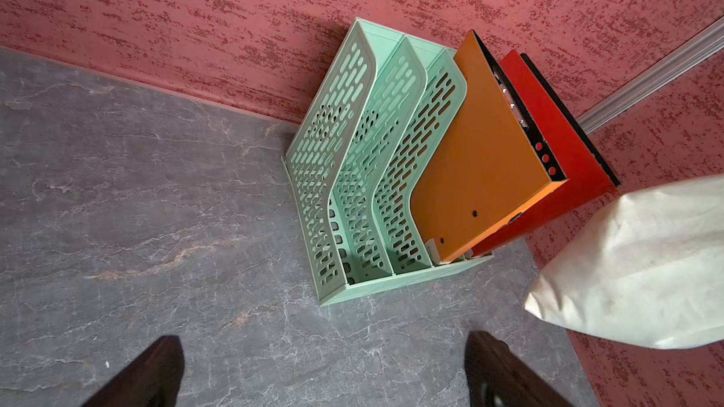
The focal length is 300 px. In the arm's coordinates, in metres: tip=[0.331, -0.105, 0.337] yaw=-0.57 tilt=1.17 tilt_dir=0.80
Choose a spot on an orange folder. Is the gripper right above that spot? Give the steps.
Orange folder: pixel (485, 163)
Spot straight below the gripper: (199, 400)
Error right in the image ≈ 0.258 m
Error up in the image ≈ 0.222 m
Image right, in the arm's axes = (cos(yaw), sin(yaw)) = (cos(-0.57), sin(-0.57)) = (0.842, -0.540)
Image up, in the arm's axes = (-sin(yaw), cos(yaw)) = (0.540, 0.842)
Move = error right × image right + error up × image up = 0.258 × (0.842, -0.540) + 0.222 × (0.540, 0.842) = (0.337, 0.048) m
Goal = tip + move = (0.331, -0.105) + (0.337, 0.048) = (0.668, -0.057) m
Length of the move = √(0.337² + 0.048²) = 0.340 m
Lined up (within 0.02 m)? 0.340 ≥ 0.02, so no
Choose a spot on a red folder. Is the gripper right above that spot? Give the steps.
Red folder: pixel (563, 138)
Spot straight below the gripper: (199, 400)
Error right in the image ≈ 0.358 m
Error up in the image ≈ 0.257 m
Image right, in the arm's axes = (cos(yaw), sin(yaw)) = (cos(-0.57), sin(-0.57)) = (0.842, -0.540)
Image up, in the arm's axes = (-sin(yaw), cos(yaw)) = (0.540, 0.842)
Move = error right × image right + error up × image up = 0.358 × (0.842, -0.540) + 0.257 × (0.540, 0.842) = (0.440, 0.023) m
Goal = tip + move = (0.331, -0.105) + (0.440, 0.023) = (0.771, -0.082) m
Length of the move = √(0.440² + 0.023²) = 0.441 m
Lined up (within 0.02 m)? 0.441 ≥ 0.02, so no
